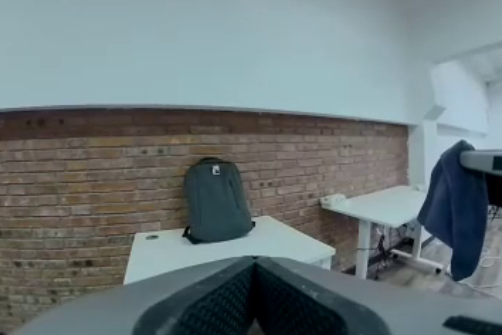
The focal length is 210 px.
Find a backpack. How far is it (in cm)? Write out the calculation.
Location: (214, 193)
Edge pixels: (187, 200), (246, 200)
Span in pixels = 246 − 187 = 59 px
True span ≈ 28.0 cm
Depth = focal length × true span ÷ span in pixels = 210 × 28.0 ÷ 59 = 99.7 cm
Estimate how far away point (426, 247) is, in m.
1.927
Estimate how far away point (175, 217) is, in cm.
113.0
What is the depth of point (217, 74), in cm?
108.3
